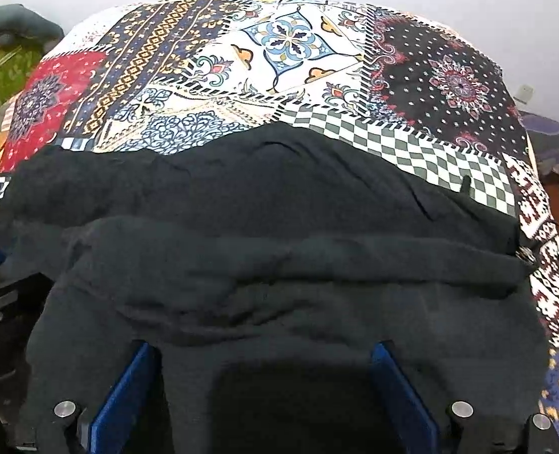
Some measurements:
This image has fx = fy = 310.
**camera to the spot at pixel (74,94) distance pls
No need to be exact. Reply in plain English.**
The distance from the camera to the spot at pixel (74,94) is 30 cm.

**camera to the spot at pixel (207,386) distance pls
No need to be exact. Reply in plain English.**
The distance from the camera to the spot at pixel (207,386) is 11 cm.

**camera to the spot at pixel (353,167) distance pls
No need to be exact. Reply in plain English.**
The distance from the camera to the spot at pixel (353,167) is 15 cm.

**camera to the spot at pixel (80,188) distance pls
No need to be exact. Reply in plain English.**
The distance from the camera to the spot at pixel (80,188) is 17 cm.

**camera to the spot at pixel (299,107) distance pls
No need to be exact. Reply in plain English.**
The distance from the camera to the spot at pixel (299,107) is 30 cm.

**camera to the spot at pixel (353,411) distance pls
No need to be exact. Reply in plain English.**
The distance from the camera to the spot at pixel (353,411) is 10 cm.

